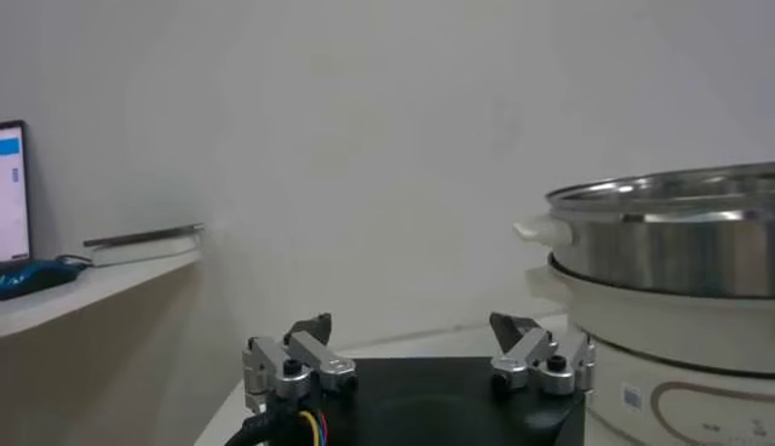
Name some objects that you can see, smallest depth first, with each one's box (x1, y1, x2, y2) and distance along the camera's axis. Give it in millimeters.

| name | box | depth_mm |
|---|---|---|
| stainless steel steamer pot | [515, 162, 775, 299] | 276 |
| white electric cooker | [515, 164, 775, 446] | 294 |
| blue computer mouse | [0, 261, 85, 301] | 428 |
| book | [91, 234, 199, 267] | 584 |
| laptop | [0, 120, 31, 271] | 606 |

